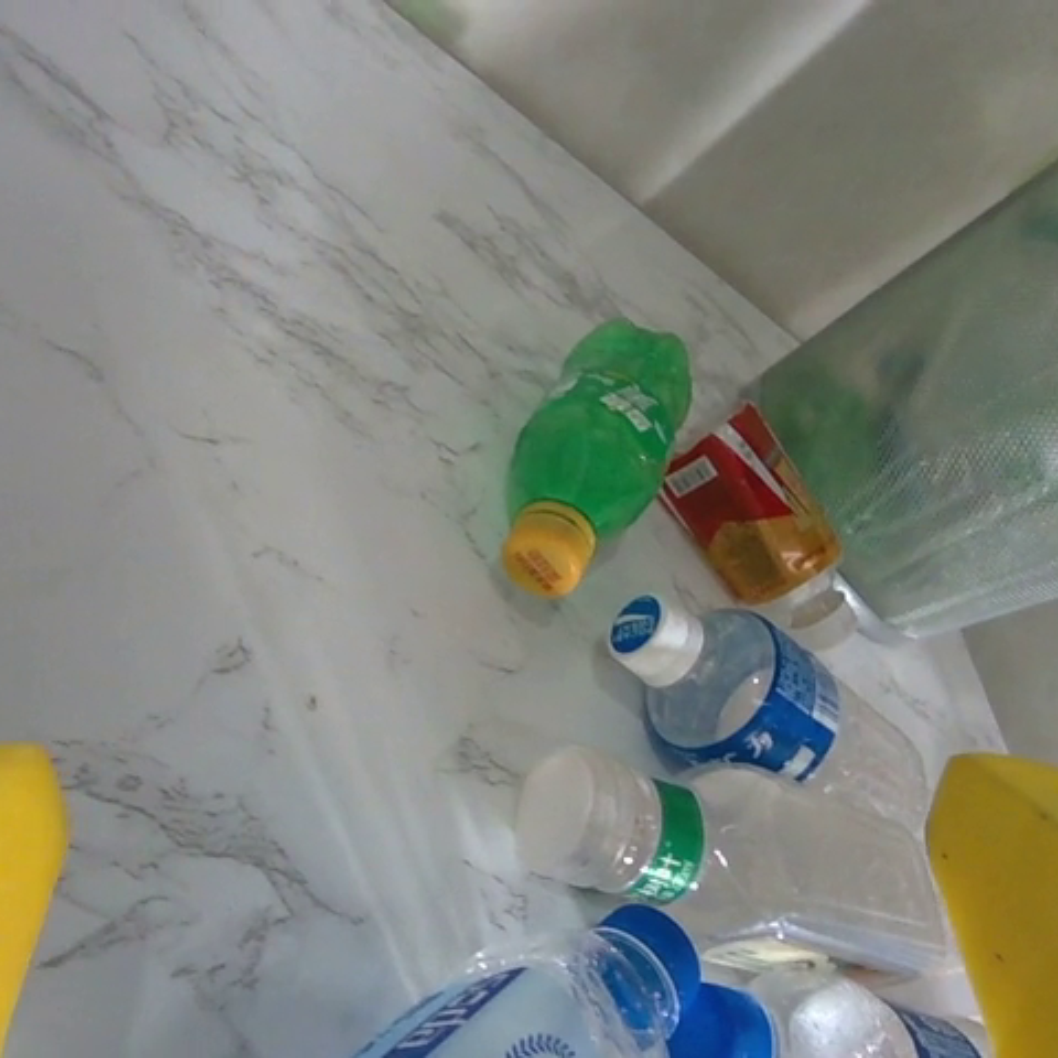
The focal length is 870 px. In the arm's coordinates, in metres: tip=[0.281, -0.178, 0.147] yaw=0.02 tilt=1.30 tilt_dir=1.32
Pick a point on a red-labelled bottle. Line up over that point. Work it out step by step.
Red-labelled bottle: pixel (743, 503)
Where the gripper would land: (42, 971)
Gap right in the image: about 0.243 m
Gap up in the image: about 0.236 m
Image right, in the arm's axes = (cos(yaw), sin(yaw)) = (cos(0.02), sin(0.02)) = (1.000, 0.020)
Image up, in the arm's axes = (-sin(yaw), cos(yaw)) = (-0.020, 1.000)
Move = gap right * image right + gap up * image up = 0.243 * (1.000, 0.020) + 0.236 * (-0.020, 1.000) = (0.238, 0.241) m
New position = tip + move = (0.281, -0.178) + (0.238, 0.241) = (0.519, 0.063) m
Distance to move = sqrt(0.238^2 + 0.241^2) = 0.339 m
Lined up before moving (within 0.02 m)? 0.339 >= 0.02, so no
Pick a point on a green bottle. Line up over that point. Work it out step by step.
Green bottle: pixel (600, 441)
Where the gripper would land: (42, 971)
Gap right in the image: about 0.127 m
Gap up in the image: about 0.196 m
Image right, in the arm's axes = (cos(yaw), sin(yaw)) = (cos(0.02), sin(0.02)) = (1.000, 0.020)
Image up, in the arm's axes = (-sin(yaw), cos(yaw)) = (-0.020, 1.000)
Move = gap right * image right + gap up * image up = 0.127 * (1.000, 0.020) + 0.196 * (-0.020, 1.000) = (0.123, 0.199) m
New position = tip + move = (0.281, -0.178) + (0.123, 0.199) = (0.404, 0.021) m
Distance to move = sqrt(0.123^2 + 0.199^2) = 0.234 m
Lined up before moving (within 0.02 m)? 0.234 >= 0.02, so no
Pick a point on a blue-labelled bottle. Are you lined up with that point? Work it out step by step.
Blue-labelled bottle: pixel (754, 695)
Where the gripper would land: (42, 971)
Gap right in the image: about 0.201 m
Gap up in the image: about 0.114 m
Image right, in the arm's axes = (cos(yaw), sin(yaw)) = (cos(0.02), sin(0.02)) = (1.000, 0.020)
Image up, in the arm's axes = (-sin(yaw), cos(yaw)) = (-0.020, 1.000)
Move = gap right * image right + gap up * image up = 0.201 * (1.000, 0.020) + 0.114 * (-0.020, 1.000) = (0.199, 0.118) m
New position = tip + move = (0.281, -0.178) + (0.199, 0.118) = (0.480, -0.060) m
Distance to move = sqrt(0.199^2 + 0.118^2) = 0.231 m
Lined up (within 0.02 m)? 0.231 >= 0.02, so no
